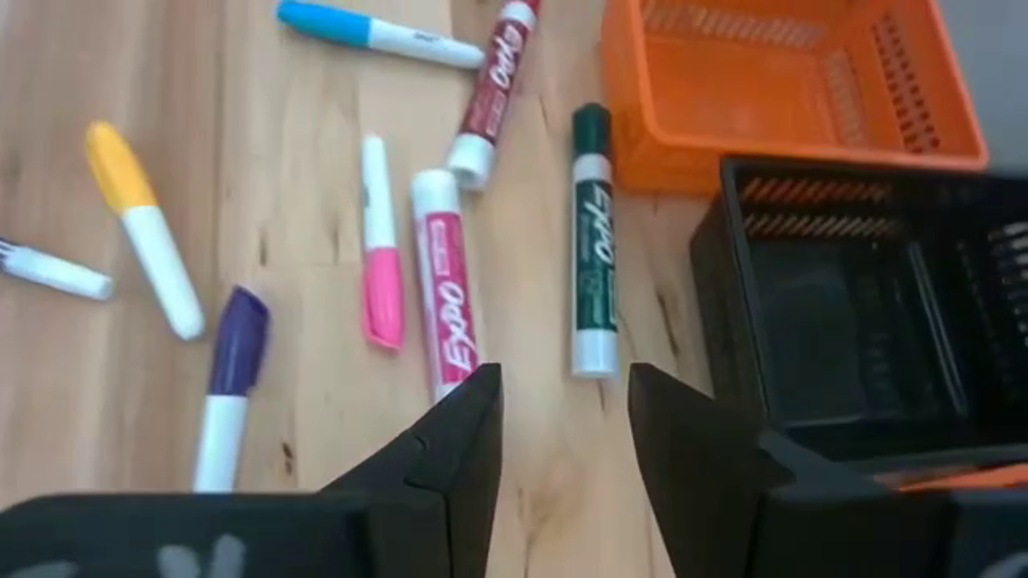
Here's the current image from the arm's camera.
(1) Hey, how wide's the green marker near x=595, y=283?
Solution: Looks like 1.6 cm.
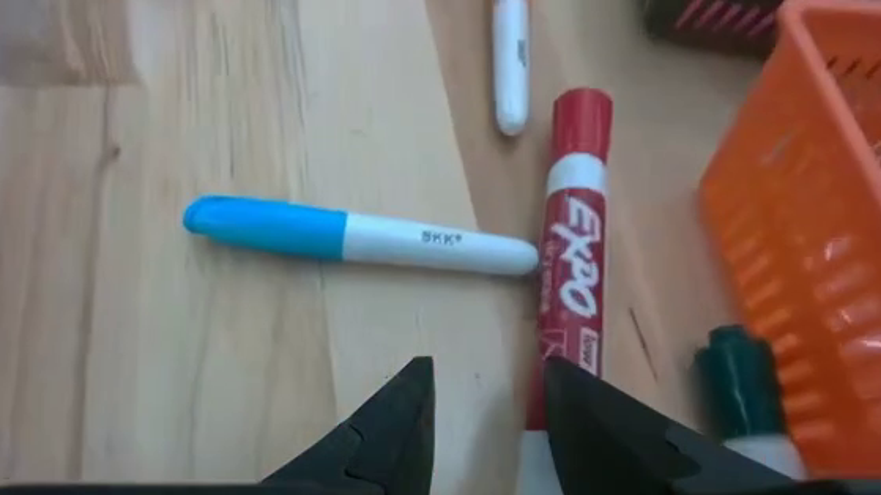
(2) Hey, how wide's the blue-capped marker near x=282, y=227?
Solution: Looks like 1.1 cm.
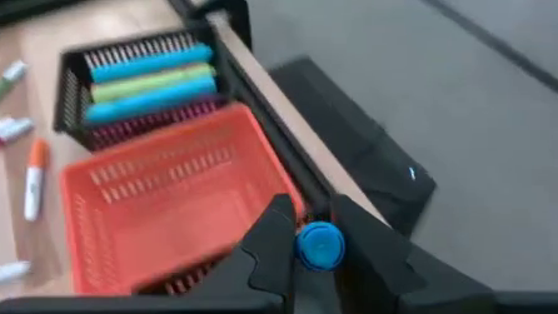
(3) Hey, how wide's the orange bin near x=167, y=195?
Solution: Looks like 15.2 cm.
